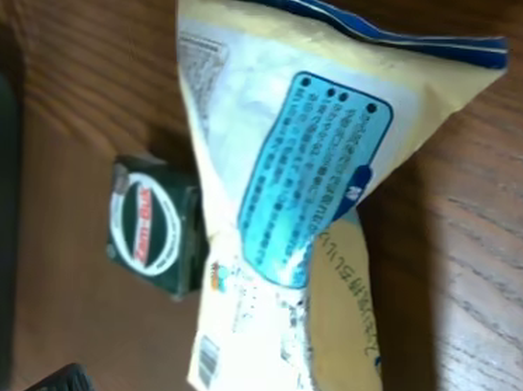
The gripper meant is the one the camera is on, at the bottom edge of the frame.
Question: Can you see if the small green box at (157, 245) is left of the fingertips? (Y/N)
Answer: Y

Question: In which direction and by how much should the end effector translate sideways to align with the packet at (321, 93)?
Answer: 0.4 cm to the right

Question: In the direction the gripper is pointing, how far off is the packet at (321, 93)?
Answer: 5.8 cm

